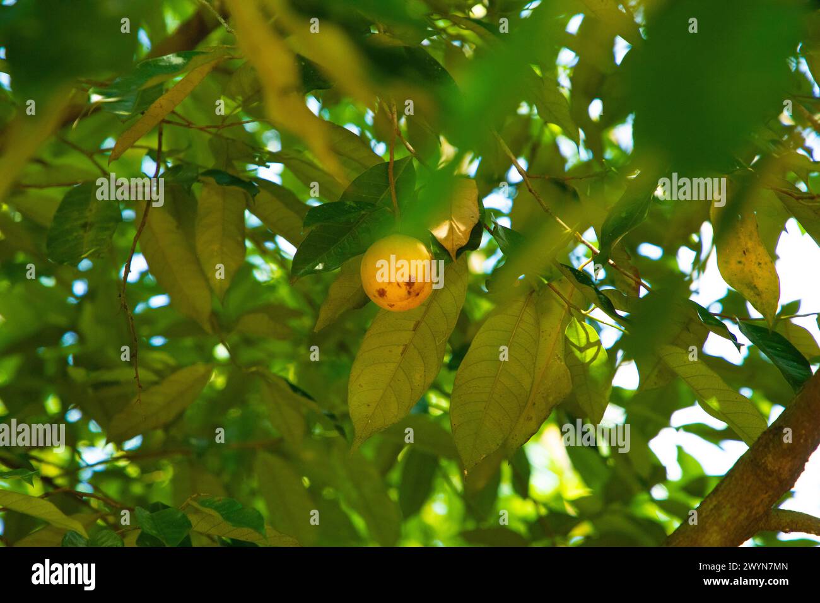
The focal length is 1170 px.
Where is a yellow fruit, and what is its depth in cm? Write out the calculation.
Position in the image: (397, 272)
Opposite edges: (395, 234), (398, 311)
Apparent size = sqrt((398 - 395)**2 + (311 - 234)**2) = 77 px
Actual size ~ 5.3 cm
Distance from the camera = focal length * actual size / apparent size = 1170 * 5.3 / 77 = 80.5 cm
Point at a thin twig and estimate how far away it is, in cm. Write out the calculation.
Position in the image: (130, 260)
Opposite edges: (137, 403), (159, 125)
Apparent size = sqrt((159 - 137)**2 + (403 - 125)**2) = 279 px
Actual size ~ 22.9 cm
Distance from the camera = focal length * actual size / apparent size = 1170 * 22.9 / 279 = 96.0 cm
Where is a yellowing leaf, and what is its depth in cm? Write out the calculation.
Position in the image: (404, 356)
Opposite edges: (354, 446), (464, 259)
Apparent size = sqrt((464 - 354)**2 + (446 - 259)**2) = 217 px
Actual size ~ 16.9 cm
Distance from the camera = focal length * actual size / apparent size = 1170 * 16.9 / 217 = 91.1 cm
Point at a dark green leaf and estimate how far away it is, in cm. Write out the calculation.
Position in the image: (82, 226)
Opposite edges: (57, 262), (99, 200)
Apparent size = sqrt((99 - 57)**2 + (262 - 200)**2) = 75 px
Actual size ~ 6.9 cm
Distance from the camera = focal length * actual size / apparent size = 1170 * 6.9 / 75 = 107.6 cm
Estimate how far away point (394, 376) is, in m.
0.908
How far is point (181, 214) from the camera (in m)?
1.188
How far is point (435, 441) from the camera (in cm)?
132.2
